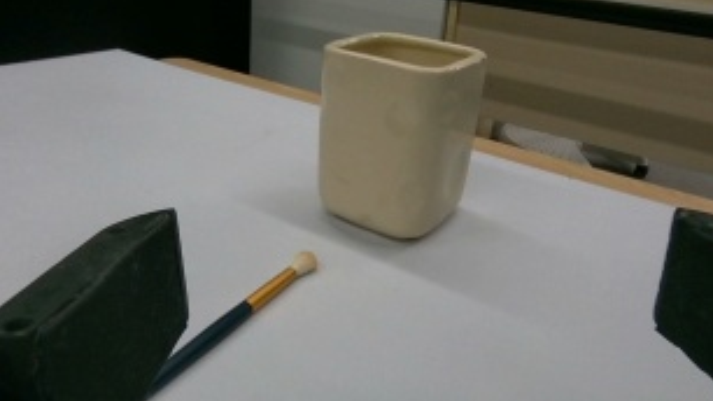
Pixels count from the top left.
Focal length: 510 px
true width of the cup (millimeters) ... 95
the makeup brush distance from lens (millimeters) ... 226
